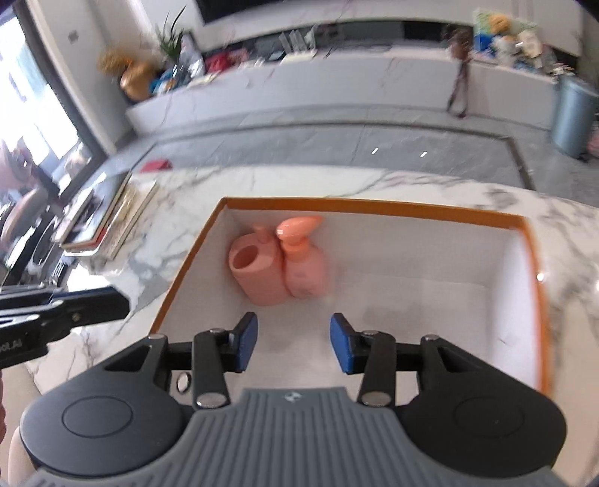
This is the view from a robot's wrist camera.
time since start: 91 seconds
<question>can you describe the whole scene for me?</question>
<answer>a robot gripper hovers over a mostly empty white box on a marble-patterned table, with a pink cup-like item and a pink bottle tucked in one corner of the box. some flat items are stacked on the table to the left. behind it there's a shiny grey floor and a long white ledge with plants and assorted items on it.</answer>
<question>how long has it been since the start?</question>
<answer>it's been 91 seconds since the start.</answer>
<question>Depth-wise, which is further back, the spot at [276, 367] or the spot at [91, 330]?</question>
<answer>spot at [91, 330]</answer>
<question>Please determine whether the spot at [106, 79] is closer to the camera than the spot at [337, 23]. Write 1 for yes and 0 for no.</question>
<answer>0</answer>
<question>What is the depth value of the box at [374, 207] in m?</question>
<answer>0.235</answer>
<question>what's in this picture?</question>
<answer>a black and grey gripper with blue fingertips is reaching over an open white box with an orange-brown rim, which has two pink items in its corner.</answer>
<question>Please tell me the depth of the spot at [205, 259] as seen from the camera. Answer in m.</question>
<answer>0.256</answer>
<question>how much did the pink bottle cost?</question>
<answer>can't tell from the photo</answer>
